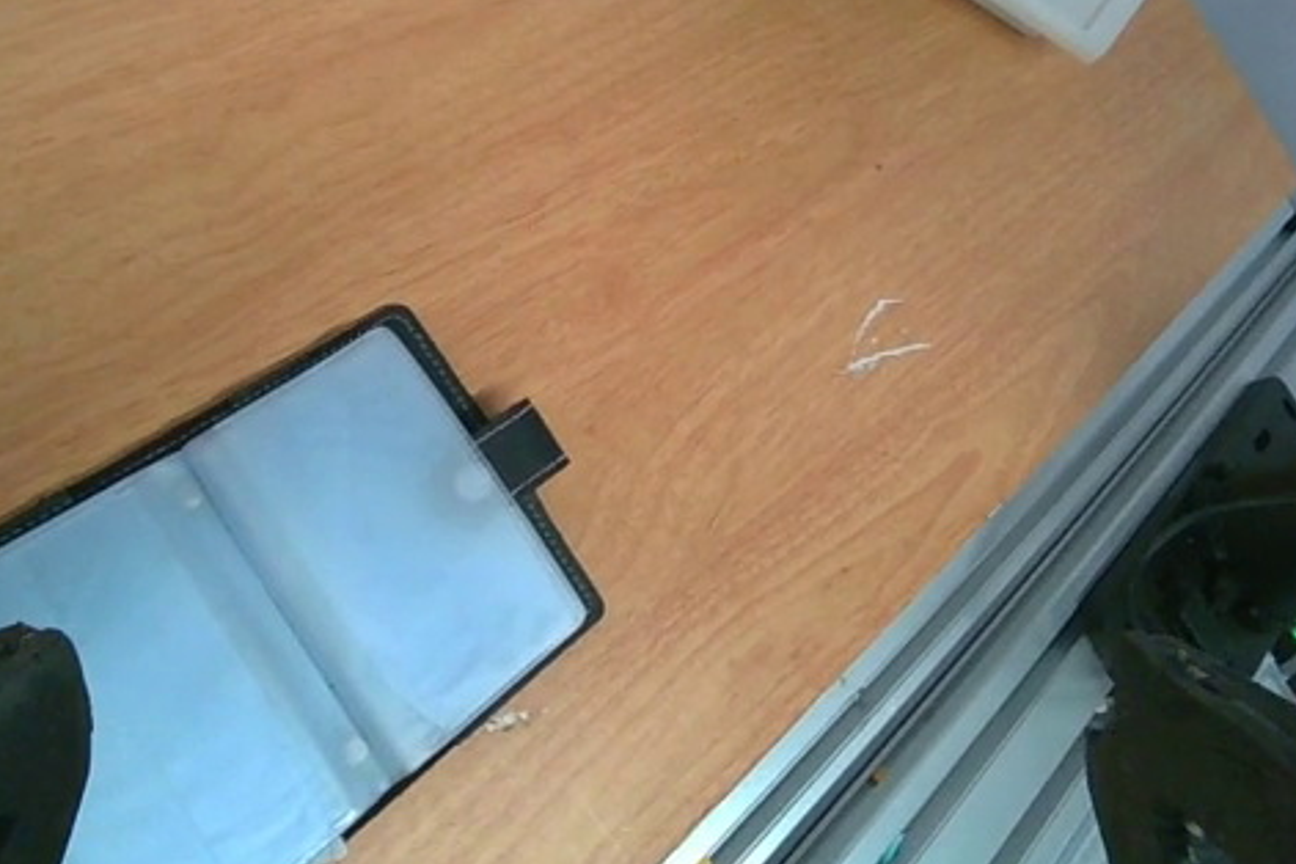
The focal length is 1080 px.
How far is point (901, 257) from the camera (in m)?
0.413
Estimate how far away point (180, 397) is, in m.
0.266
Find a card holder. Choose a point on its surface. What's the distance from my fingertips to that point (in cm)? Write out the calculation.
Where the fingertips would meet: pixel (587, 692), depth ≈ 9.5 cm
Card holder: pixel (309, 581), depth ≈ 25.7 cm
Ahead = object depth - fingertip depth = 25.7 - 9.5 = 16.2 cm
Right of the fingertips ≈ -6.5 cm
Down from the fingertips ≈ 3.1 cm
Distance = sqrt(ahead^2 + right^2 + down^2) = sqrt(16.2^2 + (-6.5)^2 + 3.1^2) = 17.7 cm
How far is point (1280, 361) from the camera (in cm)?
52.3
